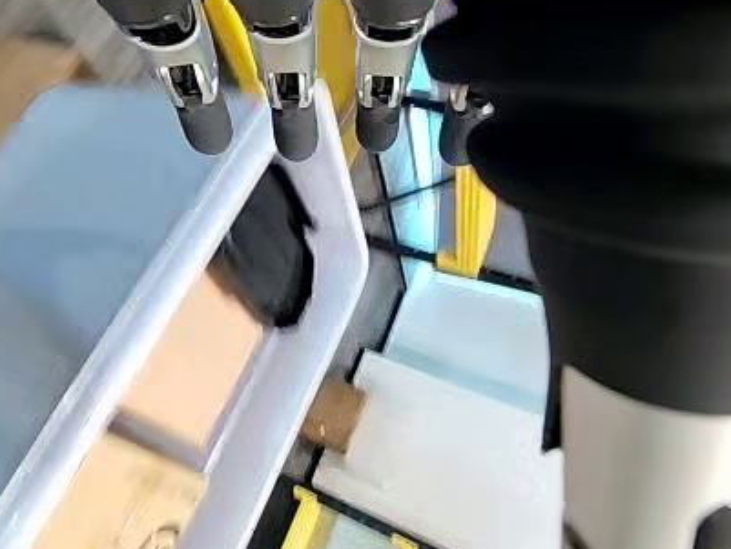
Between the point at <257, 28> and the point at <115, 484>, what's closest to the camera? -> The point at <257, 28>
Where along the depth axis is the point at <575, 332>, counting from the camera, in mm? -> Around 72 mm
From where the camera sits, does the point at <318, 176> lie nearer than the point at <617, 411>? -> No
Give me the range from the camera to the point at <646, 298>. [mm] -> Around 63 mm
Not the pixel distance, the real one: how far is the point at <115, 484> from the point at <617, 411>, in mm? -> Around 484 mm
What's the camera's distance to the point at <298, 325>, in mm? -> Around 711 mm
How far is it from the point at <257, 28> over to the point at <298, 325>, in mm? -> Around 588 mm
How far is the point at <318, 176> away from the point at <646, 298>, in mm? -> Around 553 mm
